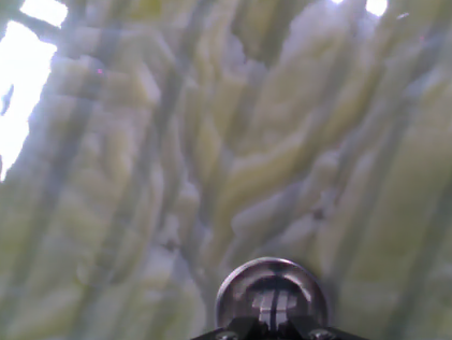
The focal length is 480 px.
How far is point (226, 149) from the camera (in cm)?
25.8
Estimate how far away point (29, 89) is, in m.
0.257
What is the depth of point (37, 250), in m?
0.262
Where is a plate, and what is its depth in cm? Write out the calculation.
Pixel: (272, 293)
Edges: (217, 294), (323, 294)
Size in pixels = 323 - 217 = 106 px
True size: about 5.7 cm
Depth = focal length * true size / size in pixels = 480 * 5.7 / 106 = 25.8 cm
